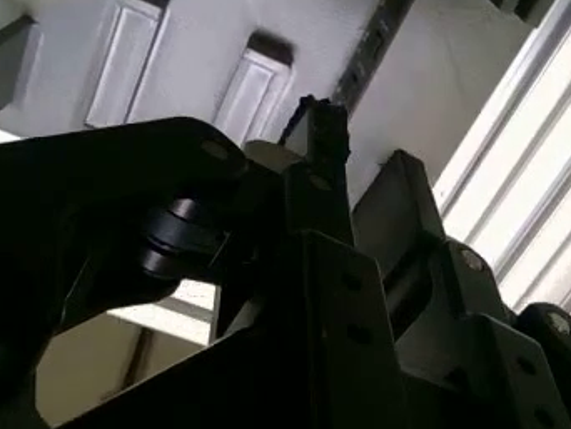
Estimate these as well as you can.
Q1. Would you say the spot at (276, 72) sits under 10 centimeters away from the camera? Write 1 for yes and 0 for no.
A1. 0

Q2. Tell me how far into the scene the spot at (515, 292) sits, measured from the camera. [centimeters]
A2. Roughly 30 centimeters.

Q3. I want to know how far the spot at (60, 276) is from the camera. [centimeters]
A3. The spot at (60, 276) sits about 8 centimeters away.

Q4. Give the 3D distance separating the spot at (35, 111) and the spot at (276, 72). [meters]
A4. They're about 0.09 meters apart.

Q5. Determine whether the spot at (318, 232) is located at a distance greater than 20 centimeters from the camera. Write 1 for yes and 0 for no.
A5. 0

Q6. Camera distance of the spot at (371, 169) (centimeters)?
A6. It's 26 centimeters away.

